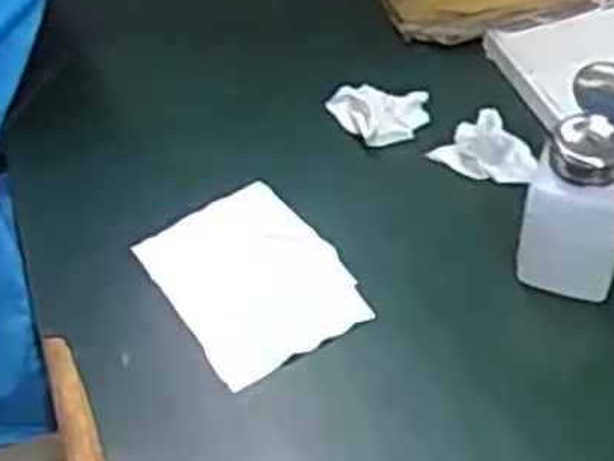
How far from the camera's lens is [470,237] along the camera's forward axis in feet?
1.99

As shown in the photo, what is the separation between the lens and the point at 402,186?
647 mm

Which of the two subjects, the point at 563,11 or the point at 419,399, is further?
the point at 563,11

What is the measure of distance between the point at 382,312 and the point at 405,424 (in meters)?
0.07

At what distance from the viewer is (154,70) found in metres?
0.75

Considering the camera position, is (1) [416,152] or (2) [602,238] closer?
(2) [602,238]

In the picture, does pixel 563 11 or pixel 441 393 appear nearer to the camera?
pixel 441 393

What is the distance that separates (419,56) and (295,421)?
0.30 meters

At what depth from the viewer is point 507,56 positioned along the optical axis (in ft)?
2.21

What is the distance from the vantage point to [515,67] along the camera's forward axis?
26.38 inches

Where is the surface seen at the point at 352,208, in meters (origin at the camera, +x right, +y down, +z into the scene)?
(0.029, -0.014, 0.638)

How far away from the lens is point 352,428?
0.53 m

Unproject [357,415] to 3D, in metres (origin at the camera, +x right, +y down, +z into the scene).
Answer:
(0.027, 0.099, 0.536)

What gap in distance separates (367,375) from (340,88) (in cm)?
22.8

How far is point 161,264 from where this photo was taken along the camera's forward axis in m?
0.60

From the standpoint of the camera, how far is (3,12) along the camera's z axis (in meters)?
0.67

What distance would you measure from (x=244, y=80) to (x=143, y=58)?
8.3 centimetres

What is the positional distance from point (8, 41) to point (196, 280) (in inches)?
9.17

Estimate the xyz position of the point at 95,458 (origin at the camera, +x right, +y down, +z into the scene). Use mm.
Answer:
(-112, 121, 526)

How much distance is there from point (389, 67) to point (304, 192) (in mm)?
120

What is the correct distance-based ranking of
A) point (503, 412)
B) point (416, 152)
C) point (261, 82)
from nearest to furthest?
point (503, 412) → point (416, 152) → point (261, 82)

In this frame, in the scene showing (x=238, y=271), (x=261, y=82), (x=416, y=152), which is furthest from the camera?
(x=261, y=82)

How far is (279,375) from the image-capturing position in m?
0.56
